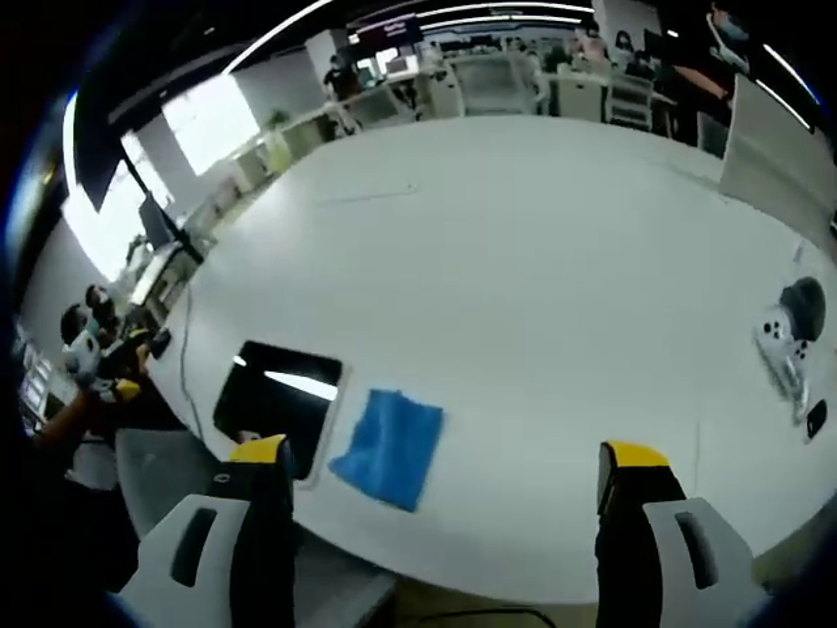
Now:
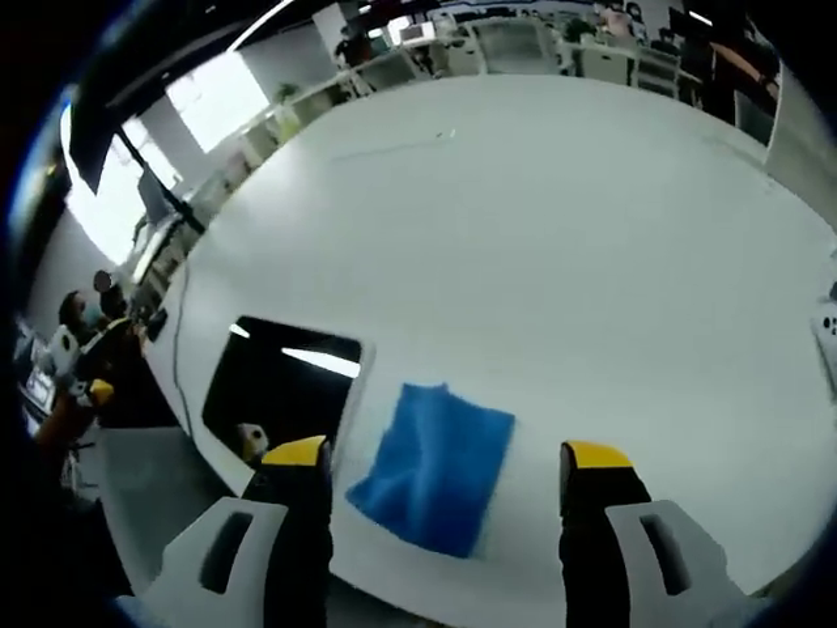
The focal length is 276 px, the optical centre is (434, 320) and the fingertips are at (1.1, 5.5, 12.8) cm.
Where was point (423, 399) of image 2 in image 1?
[384, 401]
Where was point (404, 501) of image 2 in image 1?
[368, 469]
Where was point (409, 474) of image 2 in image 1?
[373, 451]
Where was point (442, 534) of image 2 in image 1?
[393, 493]
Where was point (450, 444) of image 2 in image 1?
[400, 431]
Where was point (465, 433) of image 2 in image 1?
[410, 423]
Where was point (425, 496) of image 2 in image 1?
[382, 467]
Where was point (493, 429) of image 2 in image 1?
[429, 420]
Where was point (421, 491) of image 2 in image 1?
[380, 463]
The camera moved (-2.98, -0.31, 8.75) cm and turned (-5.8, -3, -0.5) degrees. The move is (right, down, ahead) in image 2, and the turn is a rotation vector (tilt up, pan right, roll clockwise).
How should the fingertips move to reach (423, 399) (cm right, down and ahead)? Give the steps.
Same point in image 1: (384, 401)
Lens distortion: small
Without the rotation = (384, 401) rotated by (5.8, 3, 0.5) degrees = (399, 371)
Shift in y = 371 - 399 = -28 px
Pixels from centre = 371 - 320 = 51 px
Depth = (focal length * move down - pixels from centre * move ahead) / shift = (276 * (-0.31) - 51 * 8.75) / (-28) = (-85.56 - 446.25) / (-28) = -531.81 / (-28) = 19.0 cm
Right of the camera: about -0.8 cm
Down from the camera: about 5.6 cm
From the fingertips = (right, down, depth) - fingertips = (-0.8, 5.6, 19.0) - (1.1, 5.5, 12.8) = (-1.9, 0.1, 6.2) cm
Between the fingers? no
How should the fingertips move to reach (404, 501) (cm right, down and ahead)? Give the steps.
Same point in image 1: (368, 469)
Lens distortion: noticeable, but triangulation still works here
Without the rotation = (368, 469) rotated by (5.8, 3, 0.5) degrees = (385, 433)
Shift in y = 433 - 501 = -68 px
Pixels from centre = 433 - 320 = 113 px
Depth = (focal length * move down - pixels from centre * move ahead) / shift = (276 * (-0.31) - 113 * 8.75) / (-68) = (-85.56 - 988.75) / (-68) = -1074.31 / (-68) = 15.8 cm
Right of the camera: about -2.0 cm
Down from the camera: about 12.4 cm
From the fingertips = (right, down, depth) - fingertips = (-2.0, 12.4, 15.8) - (1.1, 5.5, 12.8) = (-3.1, 6.9, 3.0) cm
Between the fingers? no
